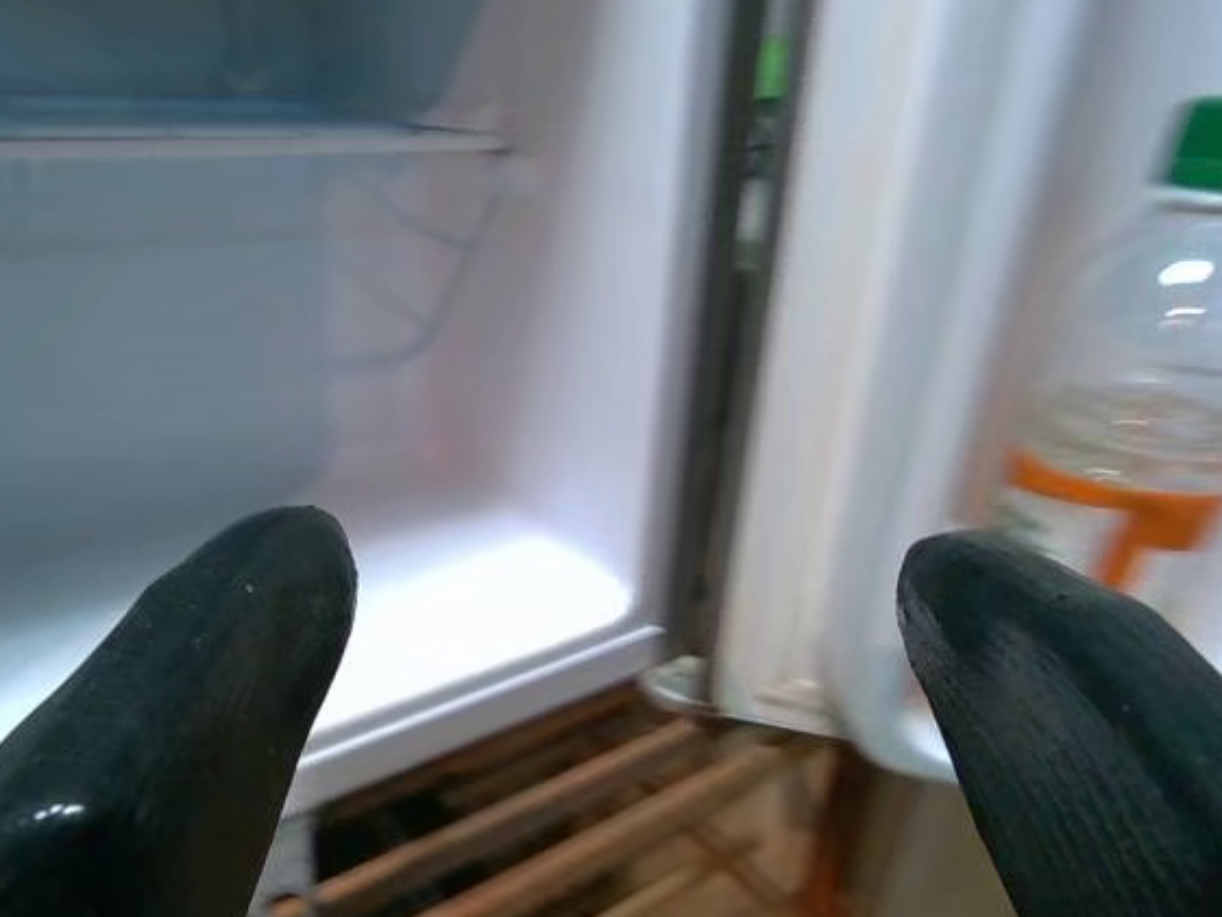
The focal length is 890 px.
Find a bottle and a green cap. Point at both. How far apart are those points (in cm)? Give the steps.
Bottle: pixel (1118, 486), depth ≈ 22.2 cm
Green cap: pixel (1205, 164), depth ≈ 20.2 cm
Offset in the image plane ≈ 7.5 cm
Depth offset = 22.2 - 20.2 = 2.0 cm
Straight-line distance = √(offset in the image plane² + depth offset²) = √(7.5² + 2.0²) = 7.8 cm
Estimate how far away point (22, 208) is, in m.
0.366
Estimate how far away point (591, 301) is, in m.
0.370
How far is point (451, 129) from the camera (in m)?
0.415
